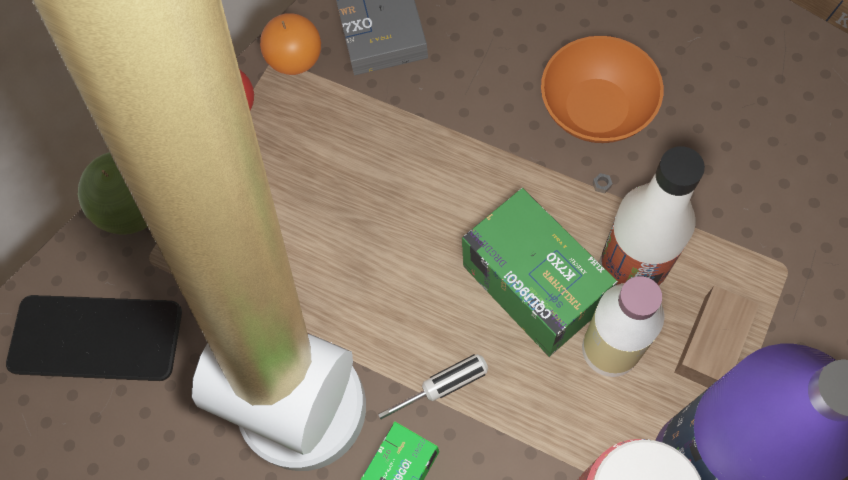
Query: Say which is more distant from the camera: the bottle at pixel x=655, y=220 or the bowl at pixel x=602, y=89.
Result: bowl
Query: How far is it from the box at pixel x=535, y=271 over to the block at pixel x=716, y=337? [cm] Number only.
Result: 16.9
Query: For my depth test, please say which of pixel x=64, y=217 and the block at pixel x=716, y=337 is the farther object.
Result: pixel x=64, y=217
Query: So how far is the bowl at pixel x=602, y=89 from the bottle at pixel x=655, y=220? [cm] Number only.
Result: 27.2
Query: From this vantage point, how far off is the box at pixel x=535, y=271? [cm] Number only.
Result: 73.3
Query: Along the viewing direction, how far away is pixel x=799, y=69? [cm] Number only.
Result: 87.5
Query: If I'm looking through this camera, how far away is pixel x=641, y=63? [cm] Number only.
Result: 85.5
